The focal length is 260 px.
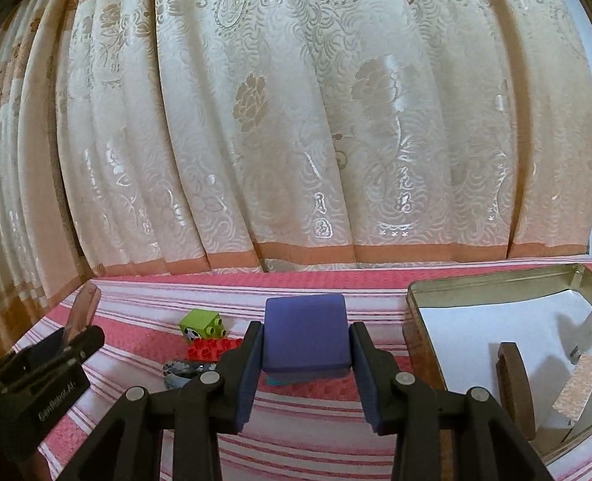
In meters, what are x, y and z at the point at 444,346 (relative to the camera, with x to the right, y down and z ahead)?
(0.137, 0.096, 0.195)

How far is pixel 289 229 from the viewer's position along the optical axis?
0.393m

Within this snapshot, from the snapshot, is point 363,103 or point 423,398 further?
point 363,103

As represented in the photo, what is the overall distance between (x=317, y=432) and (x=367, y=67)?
39.6cm

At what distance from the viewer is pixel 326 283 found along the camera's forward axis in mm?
357

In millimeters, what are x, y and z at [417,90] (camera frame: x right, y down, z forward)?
(153, -199, 266)

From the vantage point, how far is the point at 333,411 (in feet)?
0.544

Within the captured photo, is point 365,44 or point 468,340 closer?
point 468,340

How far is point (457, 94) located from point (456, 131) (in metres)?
0.056

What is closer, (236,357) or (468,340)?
(236,357)

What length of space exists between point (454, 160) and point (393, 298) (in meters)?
0.217

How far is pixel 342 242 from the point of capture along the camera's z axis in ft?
1.233

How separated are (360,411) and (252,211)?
32.6cm

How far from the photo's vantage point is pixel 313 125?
1.015 feet

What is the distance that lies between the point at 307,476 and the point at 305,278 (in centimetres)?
28.2

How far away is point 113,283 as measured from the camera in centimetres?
46.2

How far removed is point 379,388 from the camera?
67 mm

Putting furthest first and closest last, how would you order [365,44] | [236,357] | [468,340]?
[365,44] > [468,340] > [236,357]

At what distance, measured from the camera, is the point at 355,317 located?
27.7 centimetres

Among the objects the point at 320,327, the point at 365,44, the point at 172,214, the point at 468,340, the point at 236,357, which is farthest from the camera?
the point at 172,214

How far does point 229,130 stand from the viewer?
379 millimetres

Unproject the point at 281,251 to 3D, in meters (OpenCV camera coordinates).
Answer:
(-0.023, 0.018, 0.420)

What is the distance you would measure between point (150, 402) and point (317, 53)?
40.2 centimetres
